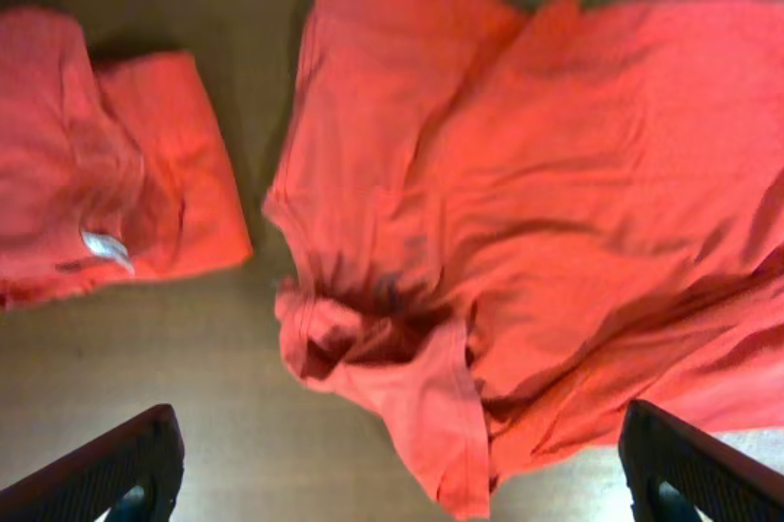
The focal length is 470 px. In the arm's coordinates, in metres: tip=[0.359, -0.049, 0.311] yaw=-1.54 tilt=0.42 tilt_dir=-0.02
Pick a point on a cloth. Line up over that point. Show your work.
Cloth: at (566, 208)
Spot straight below the gripper: (395, 286)
Error right in the image ≈ 0.151 m
Error up in the image ≈ 0.070 m
Image right, in the arm's axes = (cos(yaw), sin(yaw)) = (cos(-1.54), sin(-1.54)) = (0.031, -1.000)
Image up, in the arm's axes = (-sin(yaw), cos(yaw)) = (1.000, 0.031)
Move = error right × image right + error up × image up = 0.151 × (0.031, -1.000) + 0.070 × (1.000, 0.031) = (0.075, -0.149) m
New position = tip + move = (0.359, -0.049) + (0.075, -0.149) = (0.434, -0.198) m
Length of the move = √(0.075² + (-0.149)²) = 0.167 m
Lined up to begin with (within 0.02 m)? 0.167 ≥ 0.02, so no
